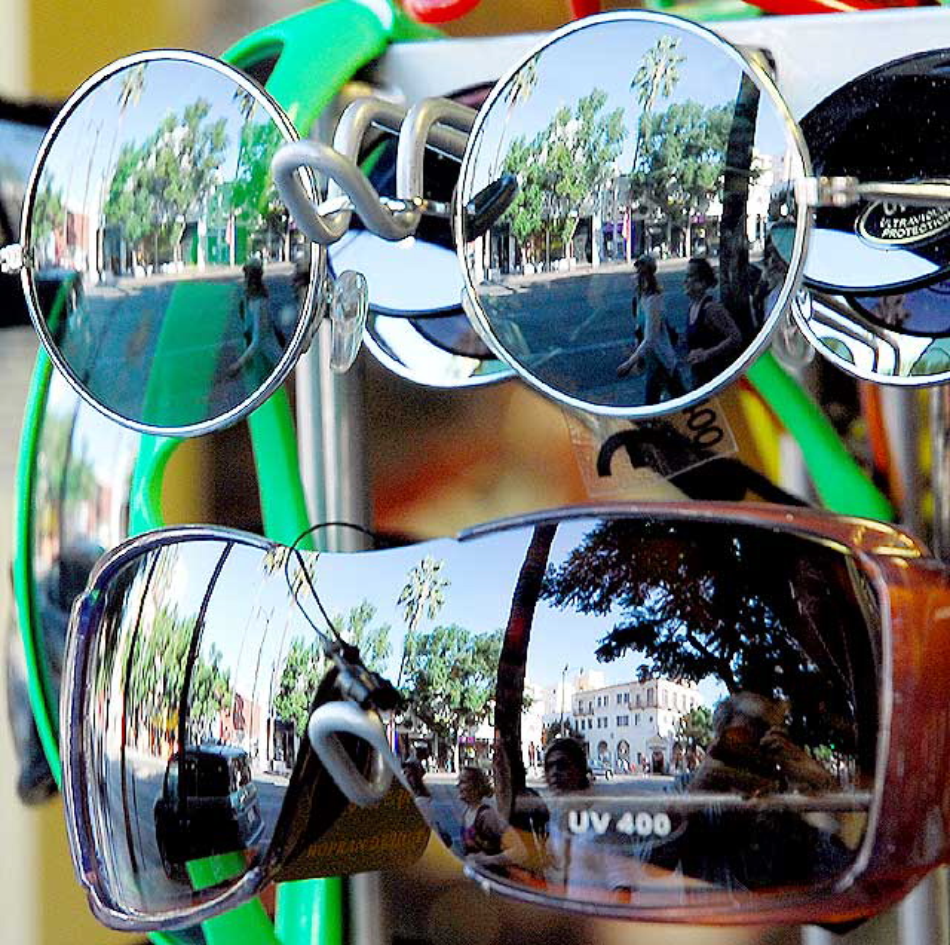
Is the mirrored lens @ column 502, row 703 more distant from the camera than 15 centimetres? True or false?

True.

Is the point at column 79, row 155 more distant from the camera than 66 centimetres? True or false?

False.

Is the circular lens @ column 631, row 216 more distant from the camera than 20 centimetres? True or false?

True.

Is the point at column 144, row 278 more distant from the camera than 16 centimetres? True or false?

True.

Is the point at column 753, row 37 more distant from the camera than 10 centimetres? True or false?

True.

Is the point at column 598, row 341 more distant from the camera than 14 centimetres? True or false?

True.

